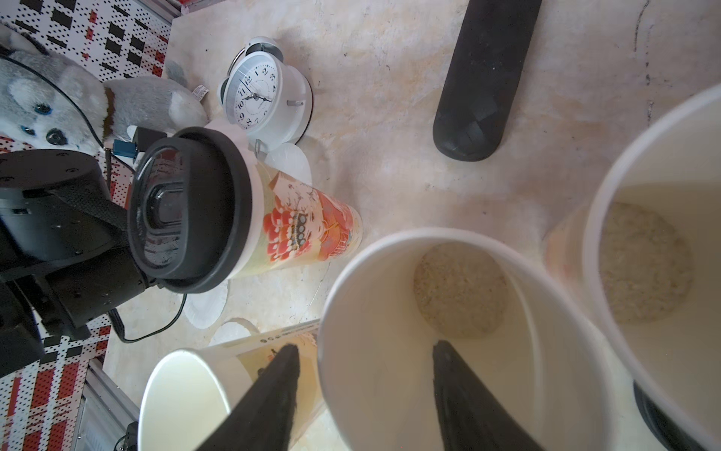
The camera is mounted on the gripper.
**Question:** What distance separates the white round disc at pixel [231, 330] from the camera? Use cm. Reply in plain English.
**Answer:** The depth is 36.5 centimeters.

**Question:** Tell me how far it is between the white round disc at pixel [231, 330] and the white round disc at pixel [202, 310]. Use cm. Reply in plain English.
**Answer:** Around 7.5 centimeters, point to point.

